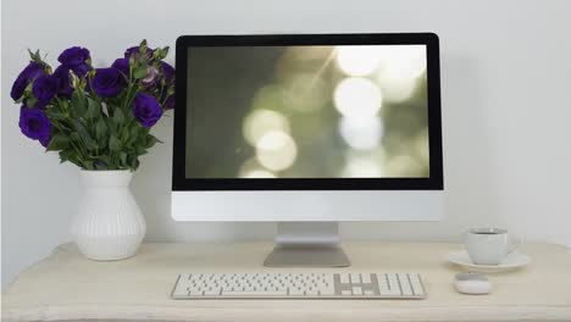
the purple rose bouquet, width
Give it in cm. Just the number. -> 30
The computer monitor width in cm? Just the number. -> 51
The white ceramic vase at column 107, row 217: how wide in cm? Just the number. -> 13
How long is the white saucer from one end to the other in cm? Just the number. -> 15
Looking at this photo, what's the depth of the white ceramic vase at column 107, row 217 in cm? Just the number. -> 212
